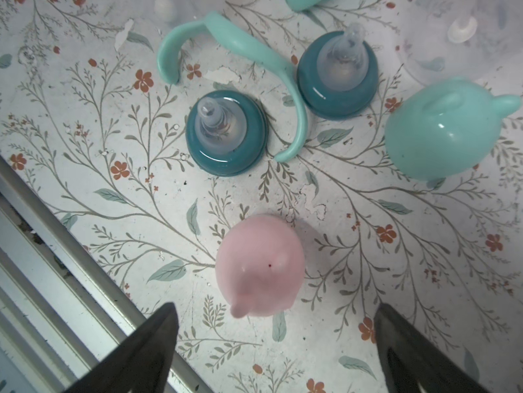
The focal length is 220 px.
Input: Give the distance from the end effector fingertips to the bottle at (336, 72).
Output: ~6.3 inches
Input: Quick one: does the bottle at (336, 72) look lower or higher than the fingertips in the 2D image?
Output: higher
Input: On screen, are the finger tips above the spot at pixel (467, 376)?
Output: yes
